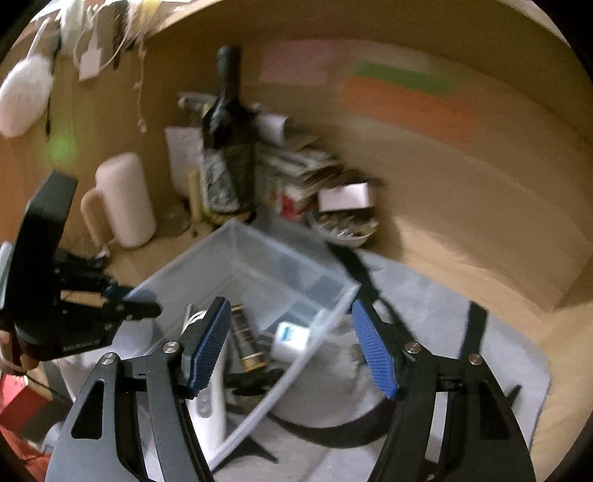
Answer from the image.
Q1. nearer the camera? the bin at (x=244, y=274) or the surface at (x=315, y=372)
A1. Looking at the bin at (x=244, y=274) and the surface at (x=315, y=372), what sits nearer the lens is the surface at (x=315, y=372).

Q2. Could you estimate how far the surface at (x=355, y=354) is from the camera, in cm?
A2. The camera is separated from the surface at (x=355, y=354) by 22.2 cm.

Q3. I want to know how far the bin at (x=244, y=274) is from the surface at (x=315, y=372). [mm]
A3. The distance from the bin at (x=244, y=274) to the surface at (x=315, y=372) is 151 mm.

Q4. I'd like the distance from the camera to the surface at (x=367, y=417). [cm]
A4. The depth of the surface at (x=367, y=417) is 16.7 cm.

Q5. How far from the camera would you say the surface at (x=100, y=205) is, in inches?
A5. The surface at (x=100, y=205) has a depth from the camera of 10.2 in.

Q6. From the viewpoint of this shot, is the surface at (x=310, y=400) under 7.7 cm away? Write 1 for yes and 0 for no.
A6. 0

